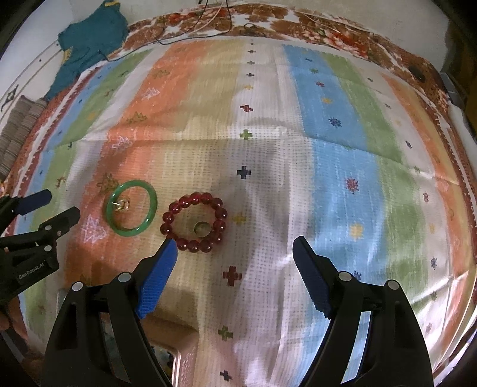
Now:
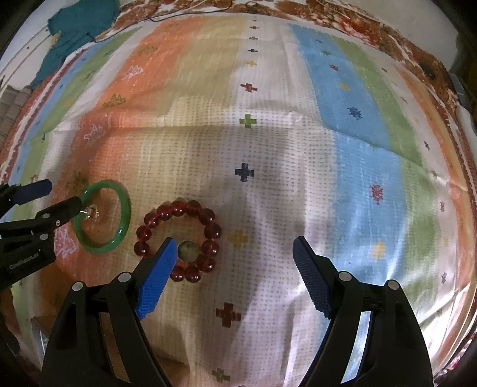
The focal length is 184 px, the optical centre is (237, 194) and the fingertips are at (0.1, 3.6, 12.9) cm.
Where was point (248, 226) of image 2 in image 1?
[246, 209]
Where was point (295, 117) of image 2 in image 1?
[281, 130]
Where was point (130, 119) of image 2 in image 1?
[153, 133]
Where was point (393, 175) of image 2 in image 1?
[368, 170]
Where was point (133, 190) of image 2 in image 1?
[158, 187]
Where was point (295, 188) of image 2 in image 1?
[282, 182]
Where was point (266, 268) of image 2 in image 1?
[261, 238]
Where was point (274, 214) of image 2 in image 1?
[266, 201]
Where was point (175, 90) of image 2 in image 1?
[189, 110]
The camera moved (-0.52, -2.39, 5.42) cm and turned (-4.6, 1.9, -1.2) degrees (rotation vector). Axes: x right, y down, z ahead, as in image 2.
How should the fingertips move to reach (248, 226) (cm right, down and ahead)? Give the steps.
Match in image 1: (246, 209)
Lens distortion: small
Corrected for the turn = (246, 209) rotated by (4.6, -1.9, 1.2) degrees = (240, 194)
Shift in y = 194 − 226 = -32 px
Pixels from centre = 194 − 194 = 0 px
Depth = (focal length × move down − pixels from centre × move ahead) ÷ shift = (184 × (-2.39) − 0 × 5.42) ÷ (-32) = (-439.76 − 0) ÷ (-32) = -439.76 ÷ (-32) = 13.7 cm
Right of the camera = (x − centre x) × depth ÷ focal length = (248 − 237) × 13.7 ÷ 184 = 0.8 cm
Down from the camera = (y − centre y) × depth ÷ focal length = (226 − 194) × 13.7 ÷ 184 = 2.4 cm
Offset = (right, down, depth) − fingertips = (0.8, 2.4, 13.7) − (0.1, 3.6, 12.9) = (0.7, -1.2, 0.8) cm
Between the fingers? maybe
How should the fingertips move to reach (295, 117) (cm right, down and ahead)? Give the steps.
Match in image 1: (281, 130)
Lens distortion: too large to triangulate
Depth ≈ 16.4 cm
Right of the camera ≈ 5.7 cm
Down from the camera ≈ -7.6 cm
Offset = (right, down, depth) − fingertips = (5.7, -7.6, 16.4) − (0.1, 3.6, 12.9) = (5.6, -11.2, 3.5) cm
Between the fingers? no
